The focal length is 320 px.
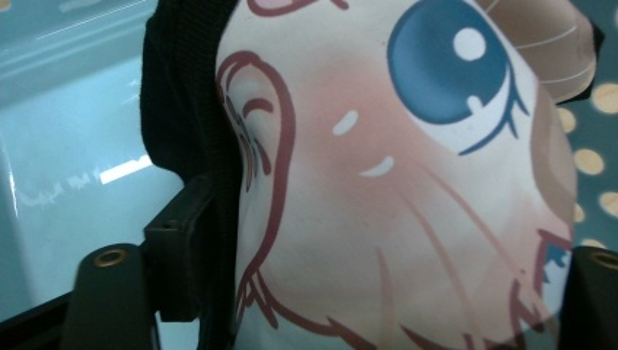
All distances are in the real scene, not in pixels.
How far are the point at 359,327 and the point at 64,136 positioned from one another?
0.146 m

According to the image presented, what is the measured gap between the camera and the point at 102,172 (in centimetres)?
12.9

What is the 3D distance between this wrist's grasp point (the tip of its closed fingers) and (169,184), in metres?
0.069

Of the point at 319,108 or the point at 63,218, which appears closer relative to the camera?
the point at 319,108

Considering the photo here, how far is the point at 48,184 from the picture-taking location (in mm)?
127

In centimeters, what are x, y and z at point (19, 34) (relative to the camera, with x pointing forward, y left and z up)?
(13.7, 12.6, 6.1)

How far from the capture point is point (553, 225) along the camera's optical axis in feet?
0.146

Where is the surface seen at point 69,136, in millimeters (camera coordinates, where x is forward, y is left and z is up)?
(132, 101, 16)

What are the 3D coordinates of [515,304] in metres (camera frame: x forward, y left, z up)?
(0.043, -0.028, -0.018)

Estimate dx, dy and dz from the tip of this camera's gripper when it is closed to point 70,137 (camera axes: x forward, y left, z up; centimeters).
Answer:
(1.9, 11.0, 2.3)

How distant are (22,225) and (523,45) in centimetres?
17.3

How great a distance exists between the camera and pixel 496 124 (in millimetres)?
44

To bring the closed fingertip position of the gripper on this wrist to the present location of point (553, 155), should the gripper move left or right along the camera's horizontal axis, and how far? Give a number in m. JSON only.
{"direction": "right", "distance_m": 0.026}

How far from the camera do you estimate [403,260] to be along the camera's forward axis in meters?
0.043

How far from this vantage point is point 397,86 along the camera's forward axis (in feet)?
0.140

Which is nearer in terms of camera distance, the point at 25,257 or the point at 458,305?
the point at 458,305

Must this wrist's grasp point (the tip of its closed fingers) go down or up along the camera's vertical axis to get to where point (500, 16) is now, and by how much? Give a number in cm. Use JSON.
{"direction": "up", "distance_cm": 3.8}

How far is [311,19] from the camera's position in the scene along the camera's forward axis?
0.046 meters

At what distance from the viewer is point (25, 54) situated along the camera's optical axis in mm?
139

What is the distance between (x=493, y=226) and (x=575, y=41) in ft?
0.171

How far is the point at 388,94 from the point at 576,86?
0.201 feet

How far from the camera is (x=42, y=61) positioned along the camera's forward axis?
5.47 inches

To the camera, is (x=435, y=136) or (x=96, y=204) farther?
(x=96, y=204)

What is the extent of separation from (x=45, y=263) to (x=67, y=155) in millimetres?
43
